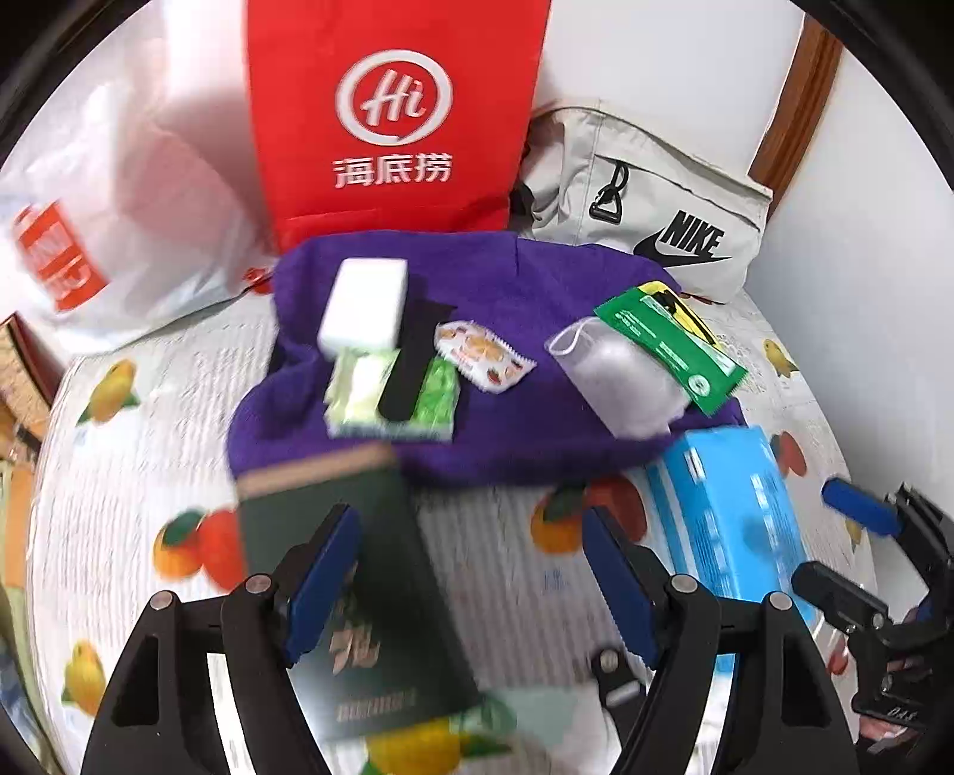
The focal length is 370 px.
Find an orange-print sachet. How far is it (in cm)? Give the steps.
Pixel: (479, 355)
Endpoints: (437, 326), (517, 383)
Apparent span = √((517 − 437)² + (383 − 326)²) = 98 px
Actual span ≈ 6.7 cm
Depth = focal length × actual span / apparent span = 370 × 6.7 / 98 = 25.3 cm
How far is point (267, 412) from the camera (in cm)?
18.4
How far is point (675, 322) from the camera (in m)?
0.255
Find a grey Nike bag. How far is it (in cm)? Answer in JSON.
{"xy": [649, 208], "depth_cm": 28.9}
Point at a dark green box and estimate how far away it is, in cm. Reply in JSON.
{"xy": [356, 588], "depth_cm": 12.2}
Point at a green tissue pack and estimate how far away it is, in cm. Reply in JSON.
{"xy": [434, 400], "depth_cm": 21.3}
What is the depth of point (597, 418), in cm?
24.8
